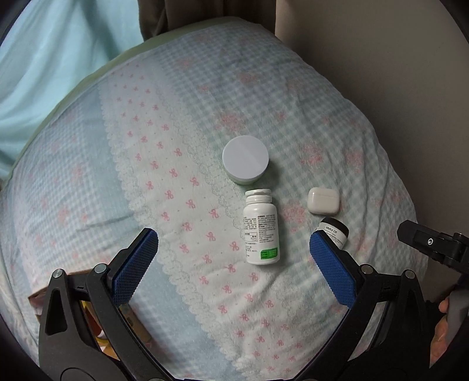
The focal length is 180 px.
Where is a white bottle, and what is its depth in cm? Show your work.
Position in the image: (261, 226)
Edge pixels: (244, 228), (277, 225)
Span in the image = √((277 - 244)² + (228 - 225)²) = 33 px
Physical span ≈ 4.7 cm
Depth = focal length × physical span / span in the image = 180 × 4.7 / 33 = 25.6 cm
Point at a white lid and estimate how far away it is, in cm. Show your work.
Position in the image: (245, 156)
Edge pixels: (233, 138), (257, 178)
Span in the image = √((257 - 233)² + (178 - 138)²) = 47 px
Physical span ≈ 7.0 cm
Depth = focal length × physical span / span in the image = 180 × 7.0 / 47 = 26.8 cm
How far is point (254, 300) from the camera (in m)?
0.244
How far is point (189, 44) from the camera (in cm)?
37.4
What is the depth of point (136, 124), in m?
0.319
